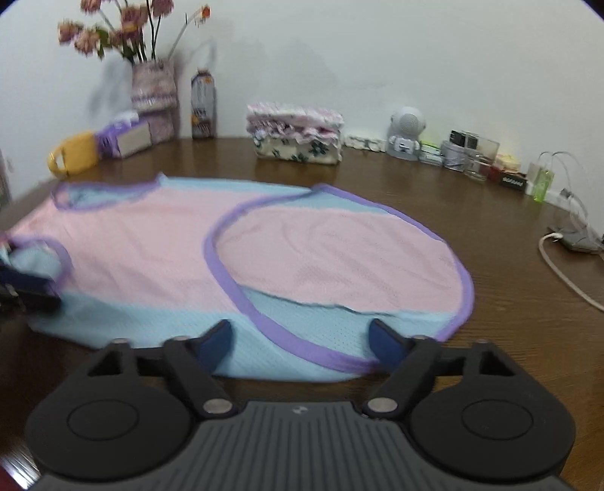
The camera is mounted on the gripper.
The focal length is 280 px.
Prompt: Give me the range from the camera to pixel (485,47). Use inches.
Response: 18.4 inches

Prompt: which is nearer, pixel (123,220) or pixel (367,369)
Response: pixel (367,369)

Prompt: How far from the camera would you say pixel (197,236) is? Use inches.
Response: 10.4 inches

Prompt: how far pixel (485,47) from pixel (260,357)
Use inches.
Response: 33.5 inches

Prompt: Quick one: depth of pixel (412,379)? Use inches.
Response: 2.6 inches

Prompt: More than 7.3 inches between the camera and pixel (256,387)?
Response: no

